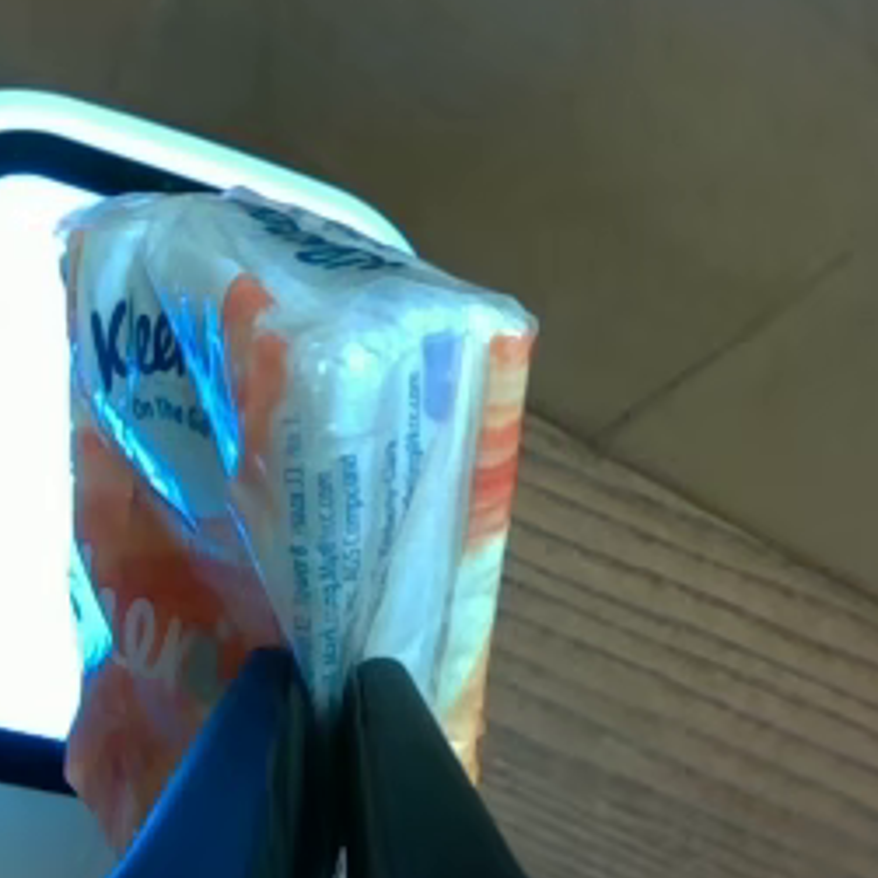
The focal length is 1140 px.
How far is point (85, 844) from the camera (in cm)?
14.6
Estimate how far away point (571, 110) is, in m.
0.219
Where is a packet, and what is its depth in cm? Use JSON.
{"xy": [299, 372], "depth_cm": 9.0}
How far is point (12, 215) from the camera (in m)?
0.159
